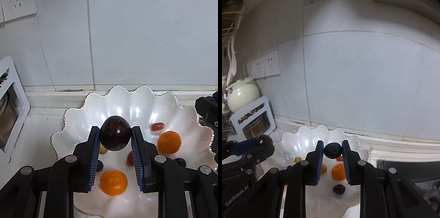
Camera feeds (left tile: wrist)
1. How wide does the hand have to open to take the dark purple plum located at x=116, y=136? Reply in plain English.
The dark purple plum located at x=116, y=136 measures 2.5 cm across.
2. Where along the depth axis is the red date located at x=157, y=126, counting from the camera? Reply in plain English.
The red date located at x=157, y=126 is at a depth of 31.3 cm.
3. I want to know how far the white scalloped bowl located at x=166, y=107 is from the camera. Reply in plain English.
In camera coordinates, the white scalloped bowl located at x=166, y=107 has a depth of 32.4 cm.
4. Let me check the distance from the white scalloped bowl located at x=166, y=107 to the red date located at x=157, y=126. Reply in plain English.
Going straight from the white scalloped bowl located at x=166, y=107 to the red date located at x=157, y=126 covers 4.9 cm.
